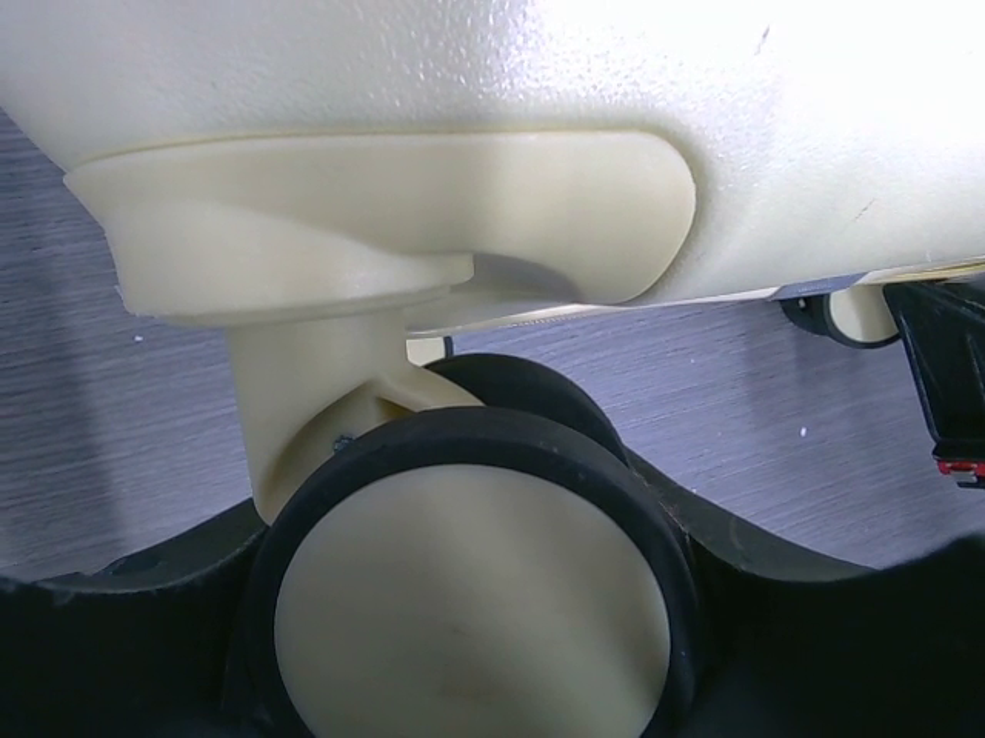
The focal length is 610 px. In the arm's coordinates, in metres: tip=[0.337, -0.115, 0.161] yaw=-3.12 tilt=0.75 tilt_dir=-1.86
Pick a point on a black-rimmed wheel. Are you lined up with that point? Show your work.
Black-rimmed wheel: at (470, 606)
Where the gripper would land, going straight down: (397, 361)
Error right in the picture: about -0.022 m (as if seen from straight overhead; perspective puts the point's pixel right of the landing spot)
Error up in the picture: about 0.001 m
Picture right, in the arm's axes = (cos(yaw), sin(yaw)) = (cos(-3.12), sin(-3.12)) = (-1.000, -0.022)
Picture up, in the arm's axes = (-sin(yaw), cos(yaw)) = (0.022, -1.000)
Move = error right * picture right + error up * picture up = -0.022 * (-1.000, -0.022) + 0.001 * (0.022, -1.000) = (0.022, -0.001) m
Target = tip + move = (0.337, -0.115) + (0.022, -0.001) = (0.359, -0.116) m
Distance to move = sqrt(0.022^2 + (-0.001)^2) = 0.022 m
Lined up (within 0.02 m)? 0.022 >= 0.02, so no
